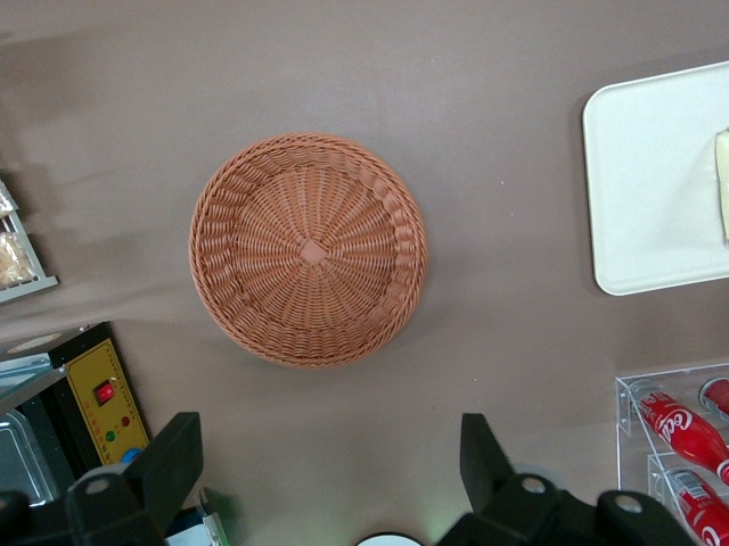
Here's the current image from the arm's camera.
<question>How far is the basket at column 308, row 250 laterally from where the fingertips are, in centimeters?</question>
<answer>6.4 centimetres to the left</answer>
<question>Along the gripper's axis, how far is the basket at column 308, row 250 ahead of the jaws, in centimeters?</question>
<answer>approx. 43.4 centimetres</answer>
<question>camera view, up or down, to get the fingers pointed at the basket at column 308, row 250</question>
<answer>up</answer>
